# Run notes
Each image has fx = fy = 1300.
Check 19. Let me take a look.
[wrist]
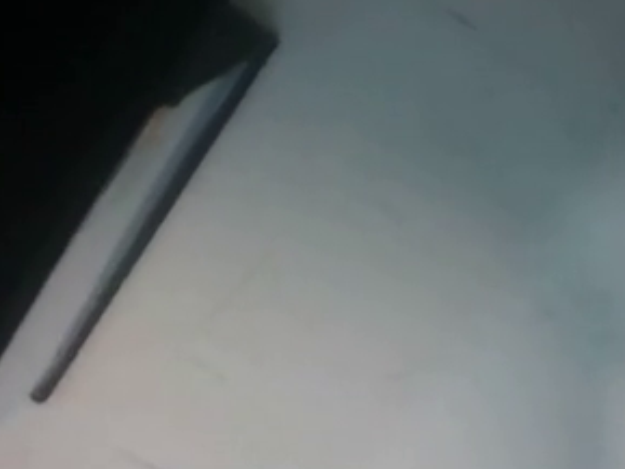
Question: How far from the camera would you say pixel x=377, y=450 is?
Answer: 18 centimeters.

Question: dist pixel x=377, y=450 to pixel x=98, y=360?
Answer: 4 centimeters.

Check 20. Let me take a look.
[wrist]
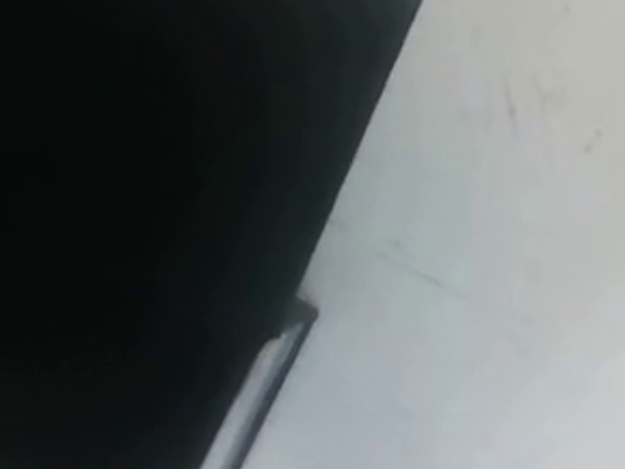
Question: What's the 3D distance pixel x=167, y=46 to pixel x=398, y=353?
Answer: 8 centimeters.

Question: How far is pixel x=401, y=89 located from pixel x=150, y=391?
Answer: 8 centimeters.

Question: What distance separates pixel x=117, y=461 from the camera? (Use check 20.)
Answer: 22 centimeters.

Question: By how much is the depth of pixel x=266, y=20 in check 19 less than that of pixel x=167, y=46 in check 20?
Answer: 4 centimeters.

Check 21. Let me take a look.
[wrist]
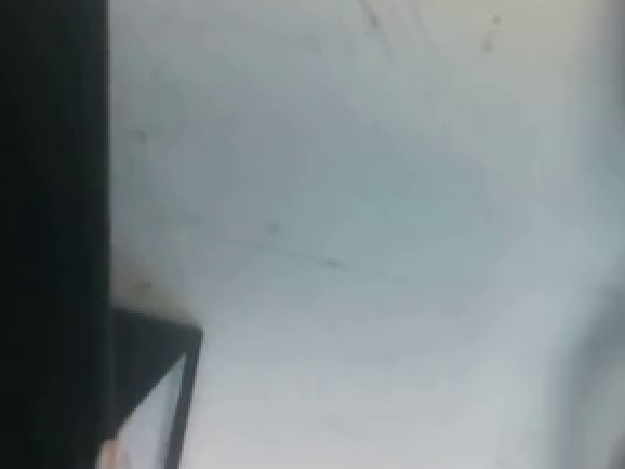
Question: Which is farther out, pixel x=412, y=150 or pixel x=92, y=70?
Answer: Pixel x=412, y=150.

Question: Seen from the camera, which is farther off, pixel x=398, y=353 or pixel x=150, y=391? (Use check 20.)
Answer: Pixel x=398, y=353.

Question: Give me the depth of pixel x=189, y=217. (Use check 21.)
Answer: 19 centimeters.

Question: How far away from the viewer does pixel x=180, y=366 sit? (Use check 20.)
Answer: 22 centimeters.

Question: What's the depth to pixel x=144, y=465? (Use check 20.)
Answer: 22 centimeters.

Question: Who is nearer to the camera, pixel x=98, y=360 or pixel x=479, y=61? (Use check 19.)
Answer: Pixel x=479, y=61.

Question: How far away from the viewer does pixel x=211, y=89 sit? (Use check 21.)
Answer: 18 centimeters.

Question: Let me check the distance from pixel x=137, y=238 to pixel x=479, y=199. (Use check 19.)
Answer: 5 centimeters.

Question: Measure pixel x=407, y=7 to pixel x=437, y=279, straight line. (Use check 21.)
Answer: 4 centimeters.

